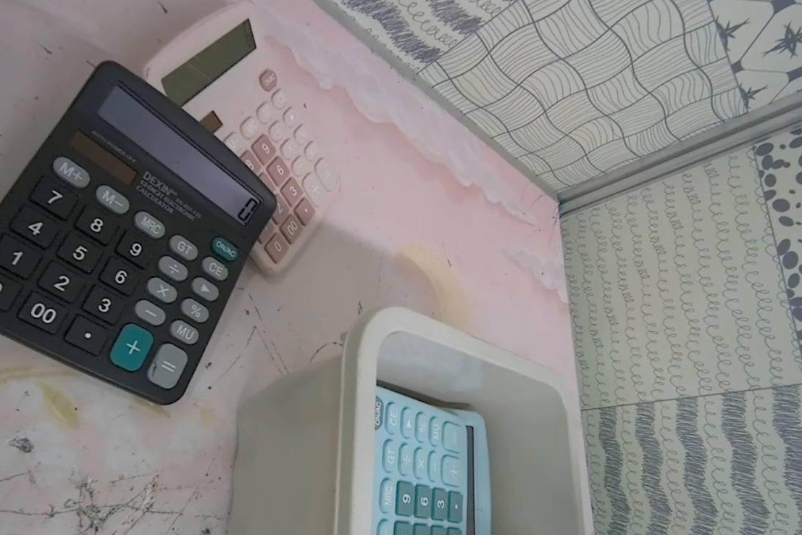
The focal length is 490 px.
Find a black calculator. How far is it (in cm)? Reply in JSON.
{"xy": [100, 266], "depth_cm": 26.1}
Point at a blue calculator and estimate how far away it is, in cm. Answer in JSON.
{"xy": [428, 441], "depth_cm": 32.3}
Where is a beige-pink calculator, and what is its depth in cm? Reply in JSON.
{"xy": [216, 69], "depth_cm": 32.2}
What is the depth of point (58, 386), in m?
0.254
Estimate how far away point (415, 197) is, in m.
0.517
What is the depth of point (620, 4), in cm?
51.1
